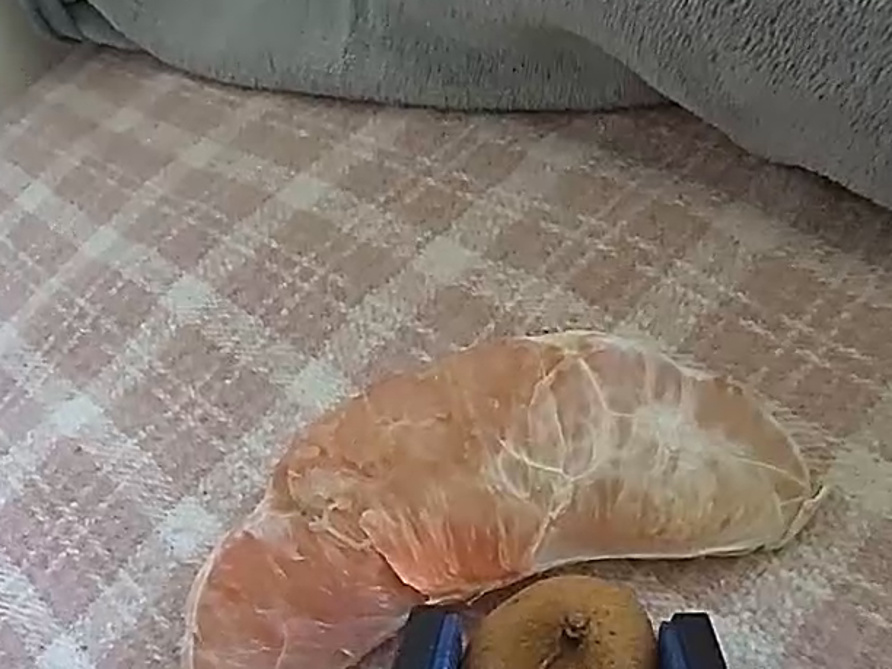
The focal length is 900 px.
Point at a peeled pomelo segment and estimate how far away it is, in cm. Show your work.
Location: (513, 459)
Edges: (189, 599), (757, 399)
Apparent span = √((757 - 189)² + (599 - 399)²) = 602 px
Actual span ≈ 9.8 cm
Distance from the camera = focal length × actual span / apparent span = 900 × 9.8 / 602 = 14.7 cm
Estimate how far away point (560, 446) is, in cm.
13.4
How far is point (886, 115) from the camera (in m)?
0.143
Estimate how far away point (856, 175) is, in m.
0.159
